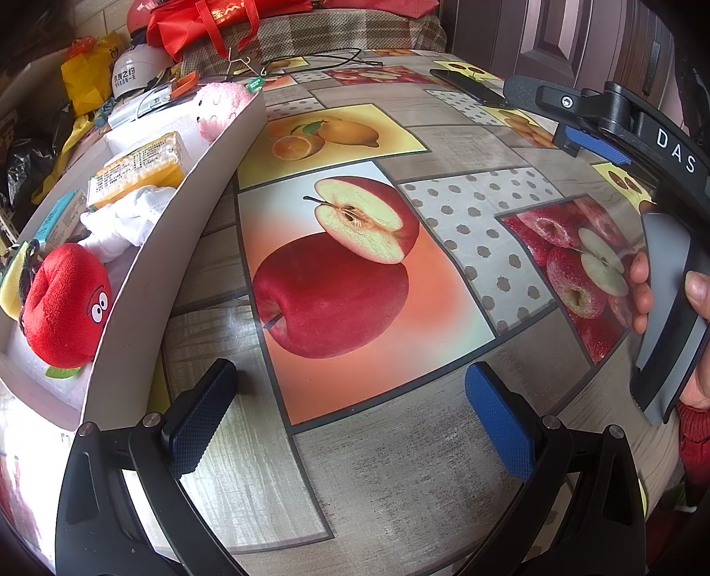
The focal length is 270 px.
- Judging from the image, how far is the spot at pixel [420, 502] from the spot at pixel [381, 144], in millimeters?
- 243 millimeters
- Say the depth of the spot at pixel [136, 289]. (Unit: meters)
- 0.090 meters
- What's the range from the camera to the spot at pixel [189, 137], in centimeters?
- 16.2 centimeters
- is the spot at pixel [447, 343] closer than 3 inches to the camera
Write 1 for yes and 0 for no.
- 0
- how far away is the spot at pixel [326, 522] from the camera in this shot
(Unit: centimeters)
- 7.9 centimeters
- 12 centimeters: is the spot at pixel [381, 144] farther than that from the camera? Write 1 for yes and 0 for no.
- 1
